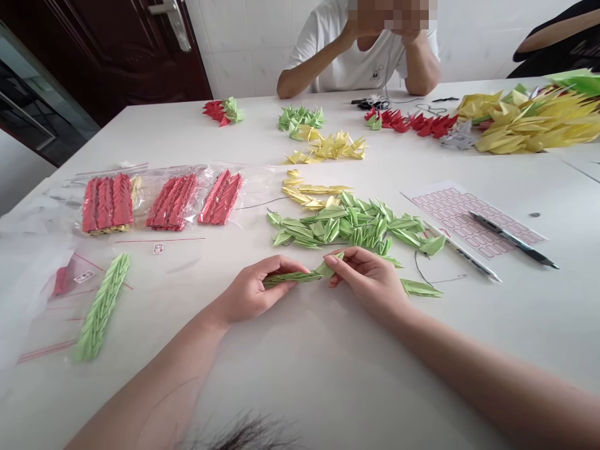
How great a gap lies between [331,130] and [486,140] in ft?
1.198

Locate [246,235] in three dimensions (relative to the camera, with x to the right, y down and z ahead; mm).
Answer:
(-98, 24, 345)

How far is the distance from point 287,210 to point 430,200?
276 millimetres

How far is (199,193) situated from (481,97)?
0.860 meters

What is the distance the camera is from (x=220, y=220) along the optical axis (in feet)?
1.146

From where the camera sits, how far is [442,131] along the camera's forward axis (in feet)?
1.941

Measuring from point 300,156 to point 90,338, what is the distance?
56.9 cm

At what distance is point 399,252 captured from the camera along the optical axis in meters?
0.349

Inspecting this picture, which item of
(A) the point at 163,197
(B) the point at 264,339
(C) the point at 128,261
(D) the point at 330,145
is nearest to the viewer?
(B) the point at 264,339

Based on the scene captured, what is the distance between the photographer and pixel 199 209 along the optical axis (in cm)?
35.6

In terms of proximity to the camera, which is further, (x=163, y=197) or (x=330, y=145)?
(x=330, y=145)

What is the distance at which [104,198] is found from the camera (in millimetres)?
323

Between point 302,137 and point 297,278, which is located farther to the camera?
point 302,137

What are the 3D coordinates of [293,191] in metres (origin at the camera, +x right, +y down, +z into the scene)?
(-0.016, -0.090, 0.407)

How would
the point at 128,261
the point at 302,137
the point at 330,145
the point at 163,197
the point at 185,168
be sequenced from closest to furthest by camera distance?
the point at 128,261 → the point at 163,197 → the point at 185,168 → the point at 330,145 → the point at 302,137

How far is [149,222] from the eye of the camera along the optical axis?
323mm

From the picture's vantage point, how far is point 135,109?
2.204 feet

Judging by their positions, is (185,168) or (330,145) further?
(330,145)

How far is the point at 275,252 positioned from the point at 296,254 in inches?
1.40

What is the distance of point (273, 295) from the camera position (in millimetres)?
235

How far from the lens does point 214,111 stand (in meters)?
0.656

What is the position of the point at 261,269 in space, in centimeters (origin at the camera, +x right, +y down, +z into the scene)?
(-4.8, 7.2, 23.6)

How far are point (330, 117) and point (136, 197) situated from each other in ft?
2.184
